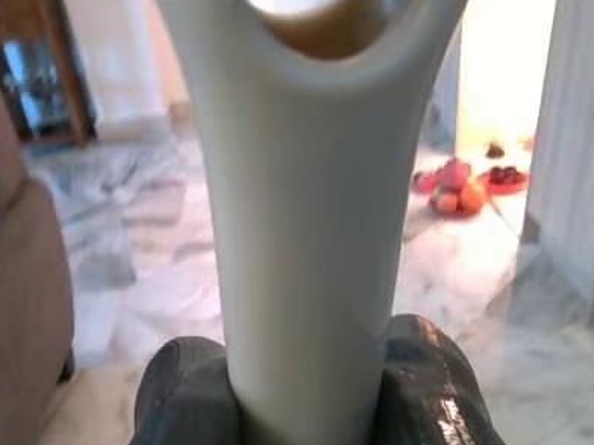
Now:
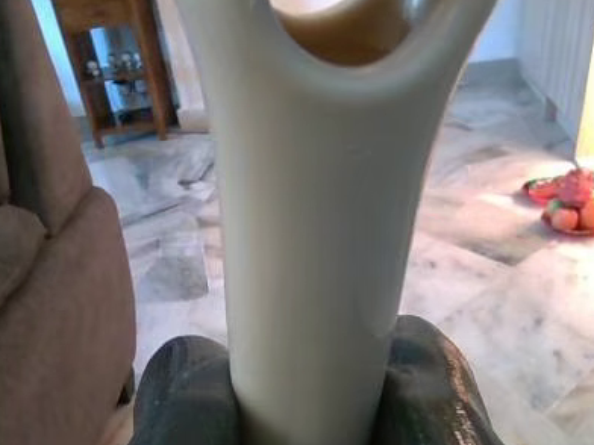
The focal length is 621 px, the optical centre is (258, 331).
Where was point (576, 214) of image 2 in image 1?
[456, 197]
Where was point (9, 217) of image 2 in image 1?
out of view
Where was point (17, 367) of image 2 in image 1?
out of view
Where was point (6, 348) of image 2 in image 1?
out of view
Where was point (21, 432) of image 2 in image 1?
out of view
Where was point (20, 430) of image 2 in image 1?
out of view
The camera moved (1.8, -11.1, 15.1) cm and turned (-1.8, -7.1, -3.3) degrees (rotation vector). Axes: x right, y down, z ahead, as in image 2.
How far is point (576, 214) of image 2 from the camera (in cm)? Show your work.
In image 1: (456, 197)
Lens distortion: small
Corrected for the turn = (456, 197) rotated by (1.8, 7.1, 3.3) degrees = (555, 184)
Shift in y = 184 - 214 = -30 px
Pixels from centre = 184 - 331 = -147 px
Depth = (focal length * move down - pixels from centre * move ahead) / shift = (621 * (-11.1) - (-147) * 15.1) / (-30) = (-6893.1 - (-2219.7)) / (-30) = -4673.4 / (-30) = 155.8 cm
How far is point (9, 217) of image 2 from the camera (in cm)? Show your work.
In image 1: out of view, so can't triangulate
Estimated depth ≈ 87.8 cm
